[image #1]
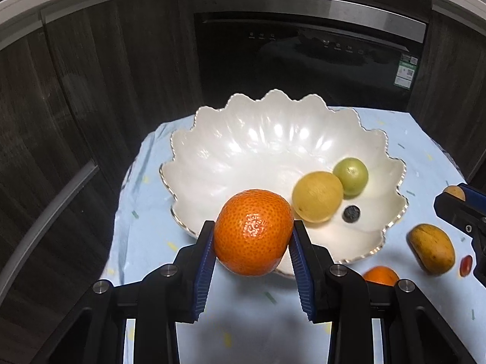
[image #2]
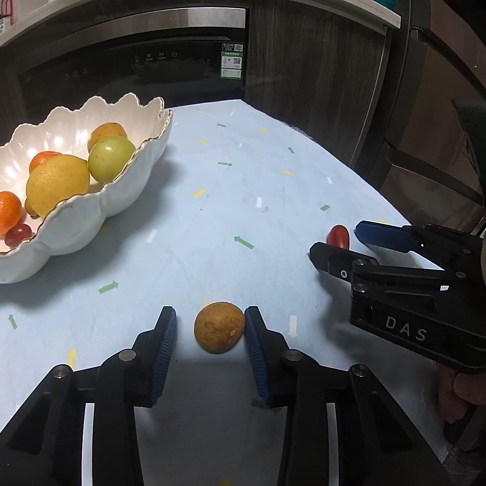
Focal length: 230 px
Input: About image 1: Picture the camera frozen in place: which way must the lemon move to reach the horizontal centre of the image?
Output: left
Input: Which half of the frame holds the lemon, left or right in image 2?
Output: left
